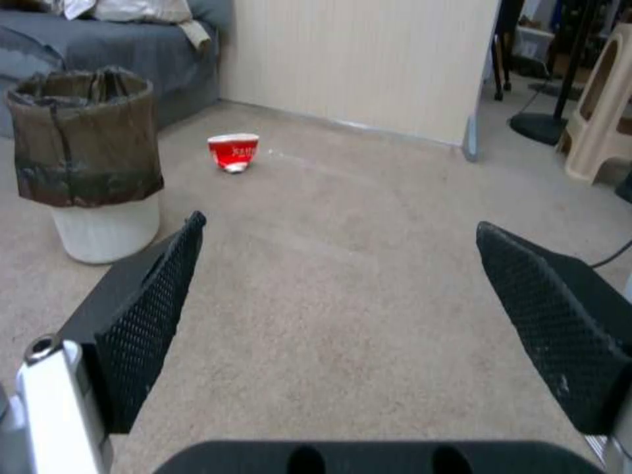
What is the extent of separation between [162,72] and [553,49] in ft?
12.093

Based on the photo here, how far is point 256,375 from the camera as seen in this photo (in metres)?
0.500

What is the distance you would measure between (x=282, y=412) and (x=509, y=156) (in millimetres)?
1326

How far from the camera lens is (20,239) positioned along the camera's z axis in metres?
0.696

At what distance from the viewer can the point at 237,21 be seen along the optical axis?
1464 millimetres

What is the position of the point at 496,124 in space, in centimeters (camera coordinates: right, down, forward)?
(96.4, -46.4, 172.4)

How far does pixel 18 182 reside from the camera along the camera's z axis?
0.584 m

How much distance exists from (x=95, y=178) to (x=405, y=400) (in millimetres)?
604

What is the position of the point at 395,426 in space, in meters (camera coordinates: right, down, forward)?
(0.112, 0.199, 0.458)

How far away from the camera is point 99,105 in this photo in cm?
54.7

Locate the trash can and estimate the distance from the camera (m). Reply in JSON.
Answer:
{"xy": [89, 164], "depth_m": 0.570}

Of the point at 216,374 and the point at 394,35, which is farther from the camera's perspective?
the point at 394,35

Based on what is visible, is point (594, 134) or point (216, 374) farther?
point (594, 134)

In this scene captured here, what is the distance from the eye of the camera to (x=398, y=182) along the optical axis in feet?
3.525

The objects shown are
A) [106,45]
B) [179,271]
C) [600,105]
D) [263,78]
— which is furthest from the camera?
[263,78]

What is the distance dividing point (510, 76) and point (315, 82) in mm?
2442

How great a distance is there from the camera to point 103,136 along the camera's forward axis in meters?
0.568

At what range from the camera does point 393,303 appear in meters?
0.642
